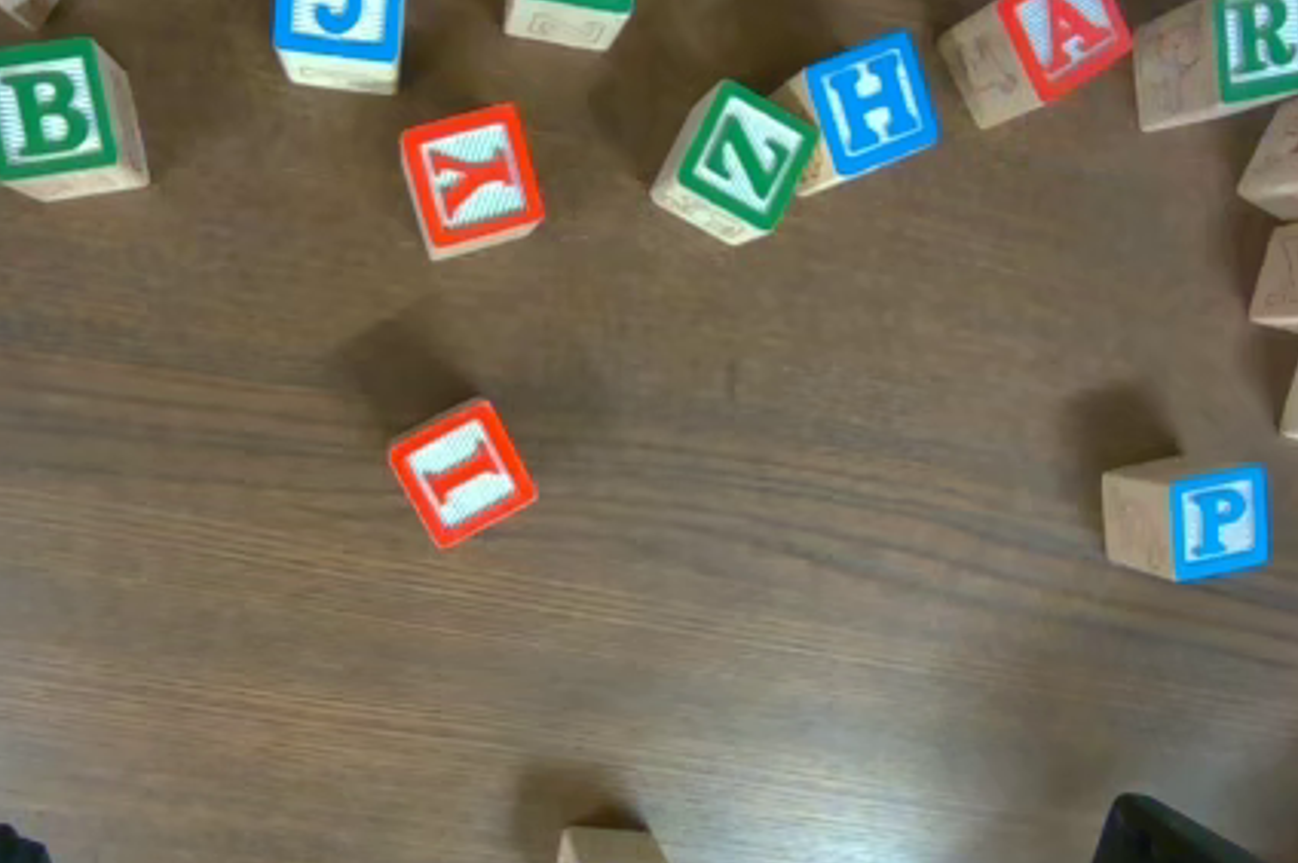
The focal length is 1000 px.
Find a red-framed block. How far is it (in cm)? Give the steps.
Location: (454, 460)
Edge pixels: (433, 419), (489, 525)
Size in the image = √((489 - 433)² + (525 - 419)²) = 120 px
Actual size ≈ 3.1 cm
Distance = focal length × actual size / size in the image = 1000 × 3.1 / 120 = 25.8 cm
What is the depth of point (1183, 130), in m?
0.30
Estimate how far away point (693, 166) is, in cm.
25.6
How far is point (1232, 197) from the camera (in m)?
0.31
